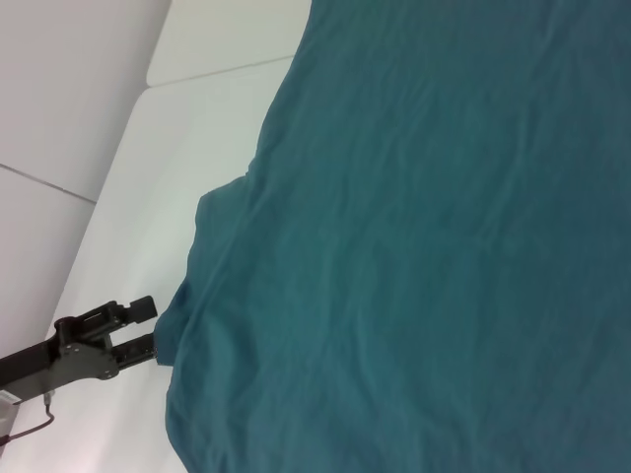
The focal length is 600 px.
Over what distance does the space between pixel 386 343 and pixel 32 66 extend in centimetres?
60.8

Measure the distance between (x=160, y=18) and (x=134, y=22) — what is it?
0.040 m

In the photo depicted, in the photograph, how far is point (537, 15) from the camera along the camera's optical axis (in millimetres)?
390

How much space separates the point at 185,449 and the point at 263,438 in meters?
0.091

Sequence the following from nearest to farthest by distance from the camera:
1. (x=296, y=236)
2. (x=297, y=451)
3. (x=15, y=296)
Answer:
(x=297, y=451) < (x=296, y=236) < (x=15, y=296)

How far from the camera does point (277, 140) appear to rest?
542 mm

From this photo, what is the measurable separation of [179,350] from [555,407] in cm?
32.3

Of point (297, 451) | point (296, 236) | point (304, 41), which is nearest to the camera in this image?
point (297, 451)

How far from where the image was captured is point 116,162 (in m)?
0.792

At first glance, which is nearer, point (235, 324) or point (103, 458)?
point (235, 324)

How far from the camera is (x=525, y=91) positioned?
14.79 inches

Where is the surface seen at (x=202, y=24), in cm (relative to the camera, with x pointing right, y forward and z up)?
(-14.8, 75.0, 26.7)

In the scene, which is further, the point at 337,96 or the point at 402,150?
the point at 337,96

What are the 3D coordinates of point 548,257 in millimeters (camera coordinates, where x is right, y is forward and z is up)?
(124, 328, -10)

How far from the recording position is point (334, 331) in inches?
16.48

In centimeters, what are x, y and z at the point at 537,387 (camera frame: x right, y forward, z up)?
(11.1, 30.9, -7.7)

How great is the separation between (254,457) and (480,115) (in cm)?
28.5

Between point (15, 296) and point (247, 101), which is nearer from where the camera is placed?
point (247, 101)

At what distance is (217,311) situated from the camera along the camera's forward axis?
1.667 ft

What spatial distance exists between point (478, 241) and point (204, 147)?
0.370 metres

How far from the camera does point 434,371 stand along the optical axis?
0.354 m

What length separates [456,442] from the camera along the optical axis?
329 millimetres

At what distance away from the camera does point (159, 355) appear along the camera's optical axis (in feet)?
1.800
